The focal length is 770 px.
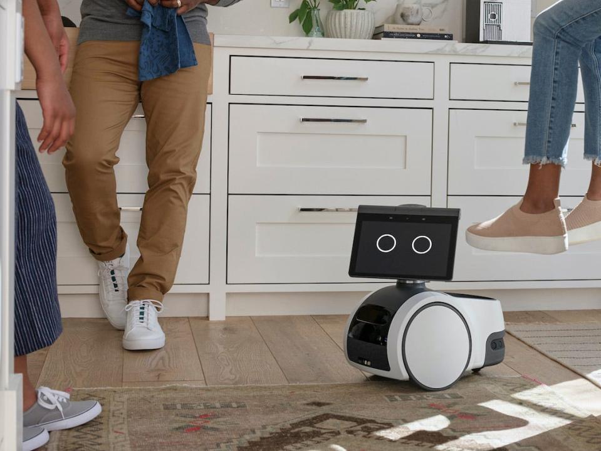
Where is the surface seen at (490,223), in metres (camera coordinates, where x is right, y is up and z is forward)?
(0.44, 0.00, 1.77)

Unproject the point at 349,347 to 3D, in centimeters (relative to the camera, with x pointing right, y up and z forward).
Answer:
(12, -29, 181)

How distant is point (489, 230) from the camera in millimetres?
1750

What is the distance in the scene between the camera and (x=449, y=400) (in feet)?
5.48

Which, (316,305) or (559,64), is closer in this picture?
(559,64)

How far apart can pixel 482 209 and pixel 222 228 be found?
3.05ft

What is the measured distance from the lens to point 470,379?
72.7 inches

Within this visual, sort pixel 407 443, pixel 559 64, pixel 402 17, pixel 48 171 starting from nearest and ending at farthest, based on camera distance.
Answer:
pixel 407 443
pixel 559 64
pixel 48 171
pixel 402 17

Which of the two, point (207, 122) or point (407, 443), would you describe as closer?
point (407, 443)

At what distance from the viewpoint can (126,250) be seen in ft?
8.18

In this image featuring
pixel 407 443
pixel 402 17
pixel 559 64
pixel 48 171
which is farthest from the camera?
pixel 402 17

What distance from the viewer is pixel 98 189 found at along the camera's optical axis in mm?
2312

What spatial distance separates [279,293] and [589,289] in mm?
1189

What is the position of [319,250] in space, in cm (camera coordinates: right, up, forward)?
(7, -9, 266)

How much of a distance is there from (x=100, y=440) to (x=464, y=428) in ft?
2.25

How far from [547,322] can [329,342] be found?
0.84 meters

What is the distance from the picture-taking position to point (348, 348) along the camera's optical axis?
1.81 metres

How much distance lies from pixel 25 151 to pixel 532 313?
206 centimetres

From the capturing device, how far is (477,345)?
1.80 metres

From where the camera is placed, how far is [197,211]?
2584 millimetres

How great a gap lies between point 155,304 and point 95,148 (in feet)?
1.64

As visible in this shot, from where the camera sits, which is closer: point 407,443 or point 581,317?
point 407,443

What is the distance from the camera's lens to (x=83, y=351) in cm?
212
